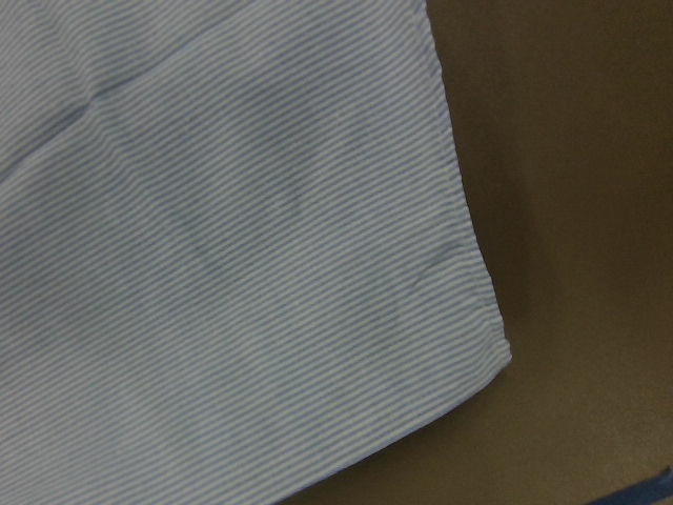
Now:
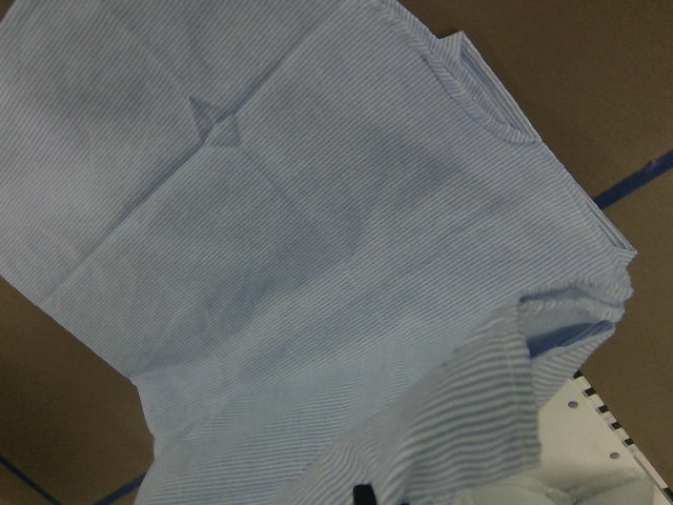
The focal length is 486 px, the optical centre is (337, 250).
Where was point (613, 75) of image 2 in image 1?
[643, 316]
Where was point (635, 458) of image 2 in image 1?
out of view
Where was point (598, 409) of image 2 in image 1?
out of view
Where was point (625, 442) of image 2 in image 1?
out of view
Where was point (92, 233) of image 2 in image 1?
out of view
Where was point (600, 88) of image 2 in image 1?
[624, 332]
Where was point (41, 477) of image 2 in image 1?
out of view
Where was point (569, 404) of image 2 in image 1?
out of view
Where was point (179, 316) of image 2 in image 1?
out of view
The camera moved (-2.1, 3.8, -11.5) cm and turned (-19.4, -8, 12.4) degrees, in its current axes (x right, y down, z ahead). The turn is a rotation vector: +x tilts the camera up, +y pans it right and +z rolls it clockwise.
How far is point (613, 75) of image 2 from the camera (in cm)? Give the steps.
Match in image 1: (643, 316)
Lens distortion: small
Without the rotation = (643, 316) rotated by (19.4, 8, -12.4) degrees = (751, 62)
Disparity in x = 751 - 613 = 138 px
Pixels from centre = 751 - 337 = 414 px
Depth = (focal length · move right - pixels from centre · move ahead) / disparity = (486 · (-2.1) - 414 · (-11.5)) / 138 = (-1020.6 - (-4761)) / 138 = 3740.4 / 138 = 27.1 cm
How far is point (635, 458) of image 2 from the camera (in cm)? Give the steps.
Match in image 1: out of view, so can't triangulate
Depth by eye ≈ 37.5 cm
